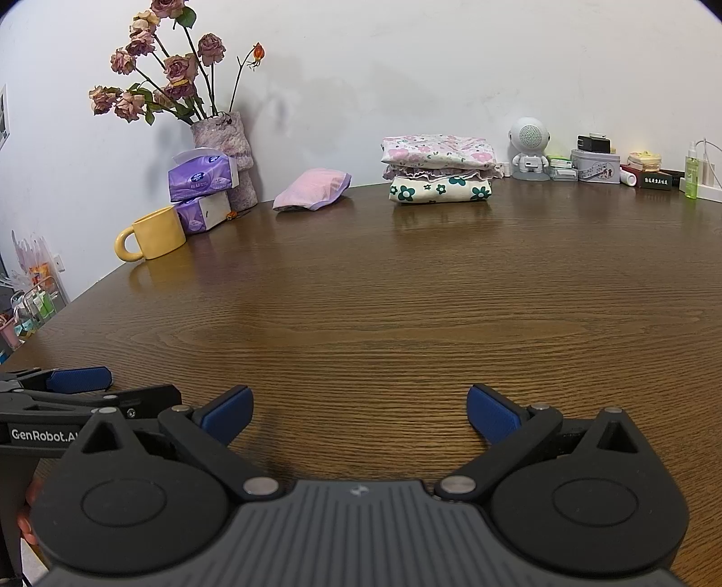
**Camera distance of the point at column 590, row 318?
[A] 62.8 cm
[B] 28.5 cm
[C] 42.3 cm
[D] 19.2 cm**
D

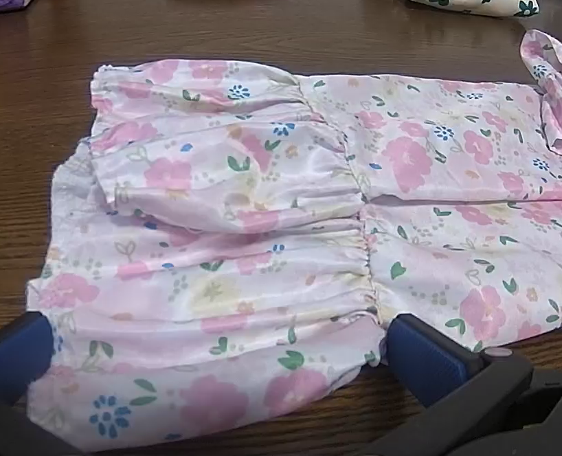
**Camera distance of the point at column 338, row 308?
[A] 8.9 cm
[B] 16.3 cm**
B

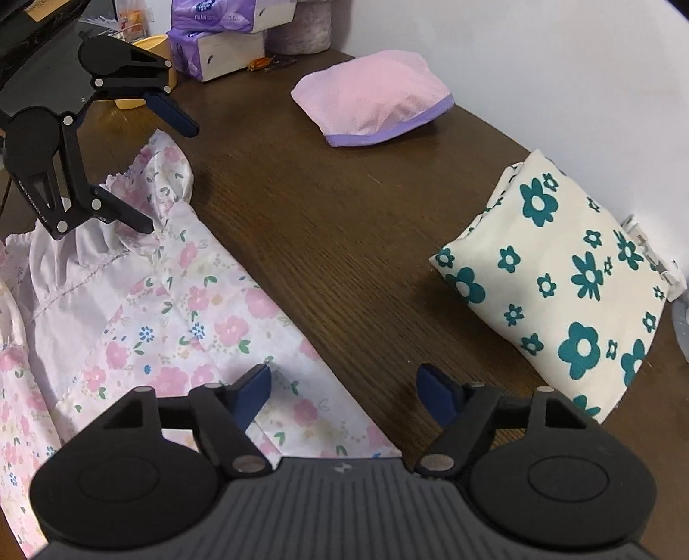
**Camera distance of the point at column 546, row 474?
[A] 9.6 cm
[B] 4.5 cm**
B

